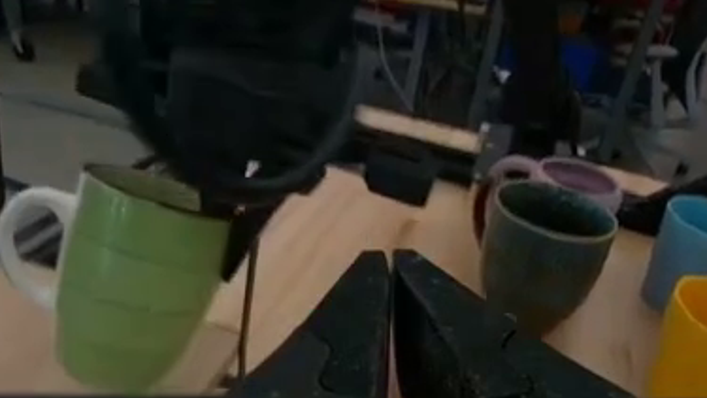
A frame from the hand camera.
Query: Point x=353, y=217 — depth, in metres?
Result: 0.674 m
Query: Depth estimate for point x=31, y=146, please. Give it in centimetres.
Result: 251.1 cm
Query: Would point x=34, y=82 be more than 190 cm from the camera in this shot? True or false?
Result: true
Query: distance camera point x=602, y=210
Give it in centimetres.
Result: 51.3 cm
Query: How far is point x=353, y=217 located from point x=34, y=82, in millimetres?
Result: 2987 mm
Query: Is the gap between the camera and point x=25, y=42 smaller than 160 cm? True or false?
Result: false
